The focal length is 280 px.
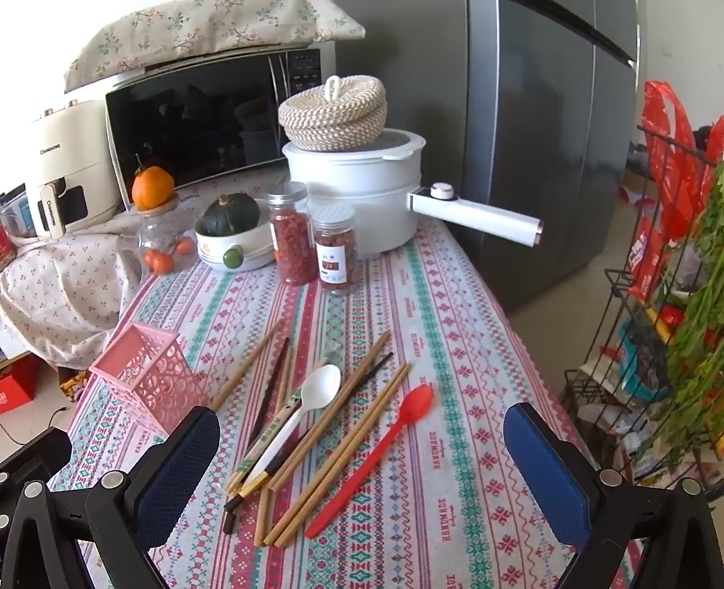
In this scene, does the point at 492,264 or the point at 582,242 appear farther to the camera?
the point at 582,242

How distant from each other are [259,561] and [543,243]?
88.7 centimetres

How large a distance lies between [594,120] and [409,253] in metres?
0.701

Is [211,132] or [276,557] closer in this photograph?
[276,557]

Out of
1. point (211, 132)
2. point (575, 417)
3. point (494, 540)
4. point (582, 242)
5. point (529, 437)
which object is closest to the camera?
point (529, 437)

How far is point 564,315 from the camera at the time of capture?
0.880 meters

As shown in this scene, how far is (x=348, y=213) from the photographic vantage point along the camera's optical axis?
16.39 inches

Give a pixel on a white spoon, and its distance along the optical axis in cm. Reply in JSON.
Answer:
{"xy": [307, 404], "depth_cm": 31.8}

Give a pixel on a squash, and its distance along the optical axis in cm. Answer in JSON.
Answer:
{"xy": [231, 227], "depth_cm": 49.4}

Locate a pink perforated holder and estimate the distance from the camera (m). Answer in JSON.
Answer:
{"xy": [150, 380], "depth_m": 0.241}

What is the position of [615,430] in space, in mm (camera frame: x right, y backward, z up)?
(293, -288, -146)

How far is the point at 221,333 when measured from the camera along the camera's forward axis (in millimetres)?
417

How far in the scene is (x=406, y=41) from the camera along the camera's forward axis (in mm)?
556

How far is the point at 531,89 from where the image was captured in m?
0.484

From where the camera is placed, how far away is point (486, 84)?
1.512 ft

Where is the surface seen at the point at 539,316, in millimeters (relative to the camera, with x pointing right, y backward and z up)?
(507, -871, -35)

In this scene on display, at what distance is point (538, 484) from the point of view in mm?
79

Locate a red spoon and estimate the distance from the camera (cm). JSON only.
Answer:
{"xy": [384, 448], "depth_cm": 28.1}

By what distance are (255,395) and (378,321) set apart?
182 mm

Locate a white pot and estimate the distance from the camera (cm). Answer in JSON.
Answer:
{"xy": [362, 190], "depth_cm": 46.1}

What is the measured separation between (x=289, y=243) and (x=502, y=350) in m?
0.312

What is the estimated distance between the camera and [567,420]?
0.941 feet
